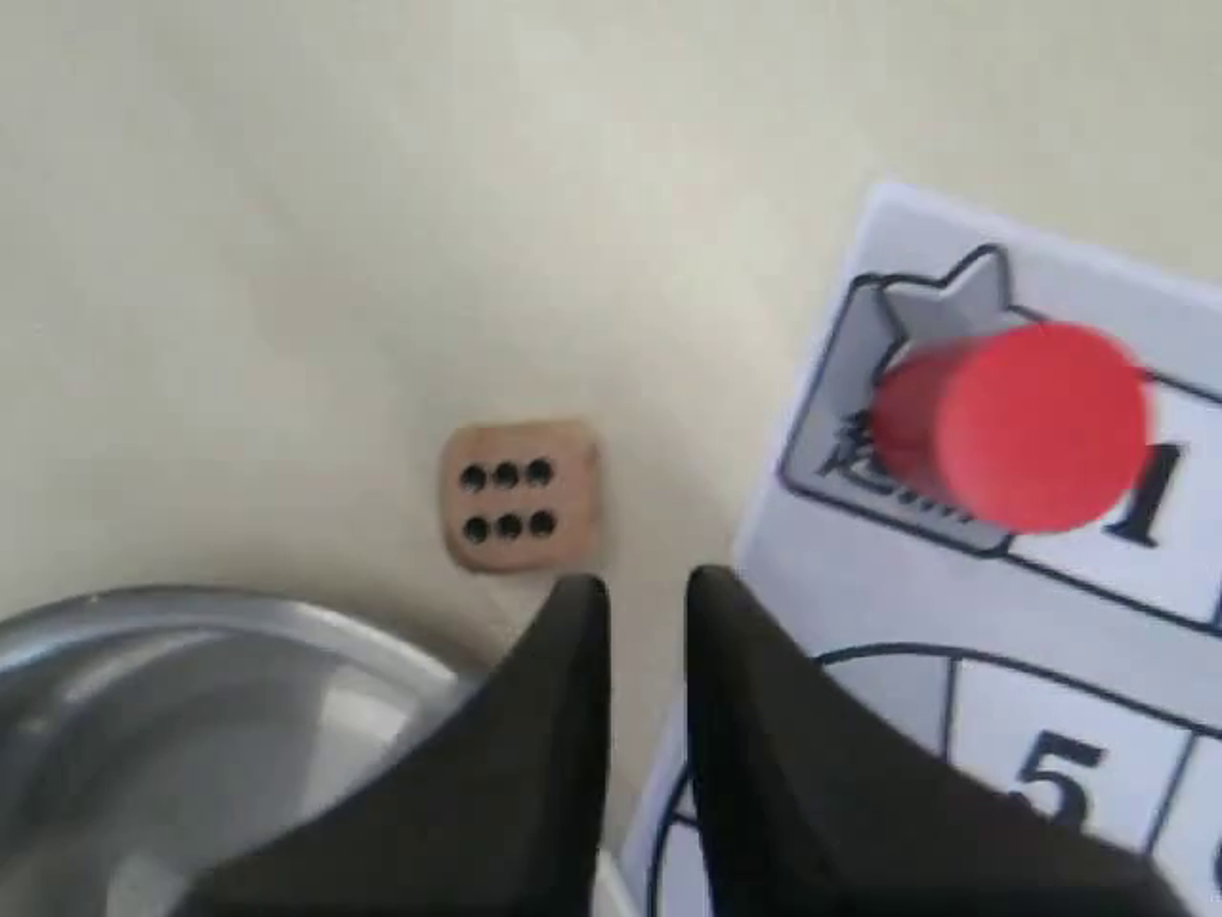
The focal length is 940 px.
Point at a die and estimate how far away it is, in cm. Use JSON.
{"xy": [520, 482], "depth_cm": 18.3}
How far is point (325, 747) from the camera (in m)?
0.214
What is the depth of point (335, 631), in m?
0.171
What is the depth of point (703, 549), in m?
0.210
